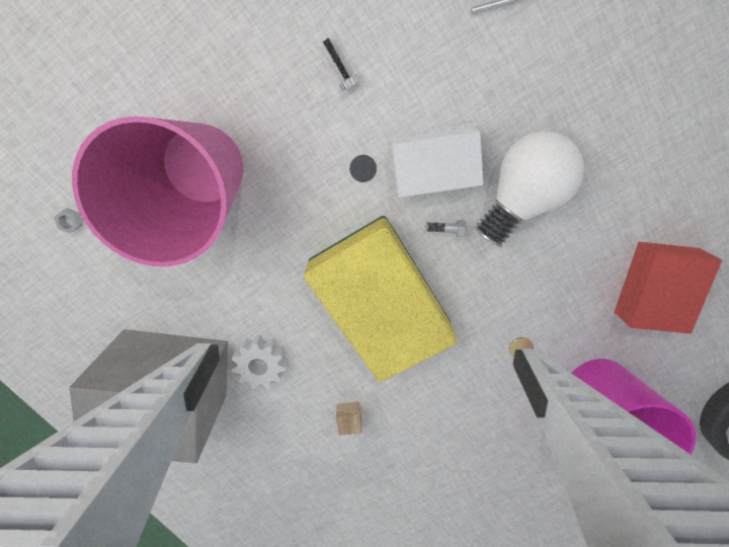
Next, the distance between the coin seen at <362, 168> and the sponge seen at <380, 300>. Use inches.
3.9 inches

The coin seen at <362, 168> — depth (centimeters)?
36.6 centimeters

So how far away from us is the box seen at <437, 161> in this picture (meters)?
0.338 meters

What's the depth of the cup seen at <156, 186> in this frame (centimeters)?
35.1 centimeters

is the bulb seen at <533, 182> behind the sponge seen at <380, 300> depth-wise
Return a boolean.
false

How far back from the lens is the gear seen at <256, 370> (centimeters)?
42.7 centimeters

